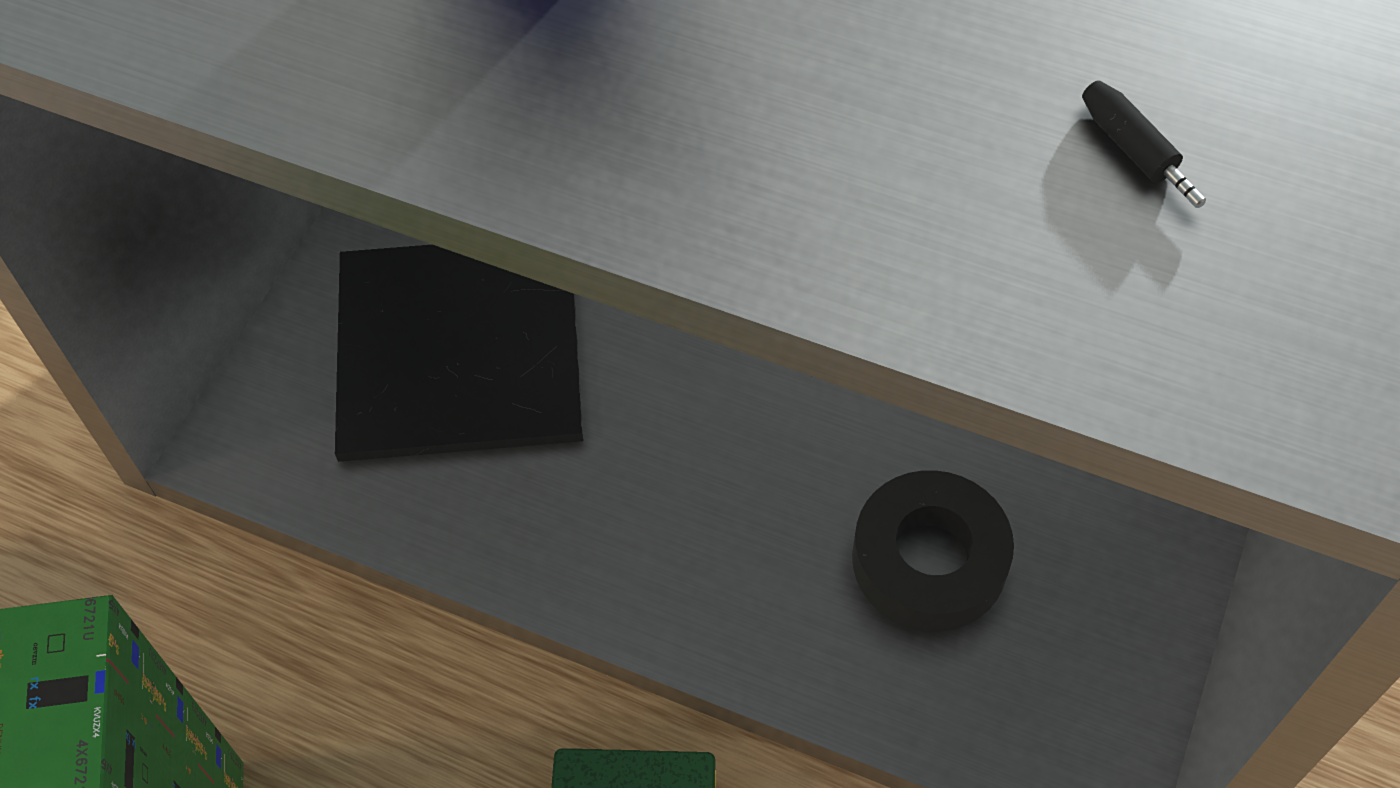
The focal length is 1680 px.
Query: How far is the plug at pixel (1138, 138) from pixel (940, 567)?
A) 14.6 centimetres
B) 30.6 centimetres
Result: B
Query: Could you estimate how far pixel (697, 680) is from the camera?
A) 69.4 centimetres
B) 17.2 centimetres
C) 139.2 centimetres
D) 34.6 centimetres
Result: A
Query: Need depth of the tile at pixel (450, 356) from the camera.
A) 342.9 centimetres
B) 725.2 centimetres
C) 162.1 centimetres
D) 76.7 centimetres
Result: D
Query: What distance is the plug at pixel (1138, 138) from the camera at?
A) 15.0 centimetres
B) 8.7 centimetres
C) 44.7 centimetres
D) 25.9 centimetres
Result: C
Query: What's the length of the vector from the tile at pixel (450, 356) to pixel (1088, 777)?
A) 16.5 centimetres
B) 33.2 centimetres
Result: B
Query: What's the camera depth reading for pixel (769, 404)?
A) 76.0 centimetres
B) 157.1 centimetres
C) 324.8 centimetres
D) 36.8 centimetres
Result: A
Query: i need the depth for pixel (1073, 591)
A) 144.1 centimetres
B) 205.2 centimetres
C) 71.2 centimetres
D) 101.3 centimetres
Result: C
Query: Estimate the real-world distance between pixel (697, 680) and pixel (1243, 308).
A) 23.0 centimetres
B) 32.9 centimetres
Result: B
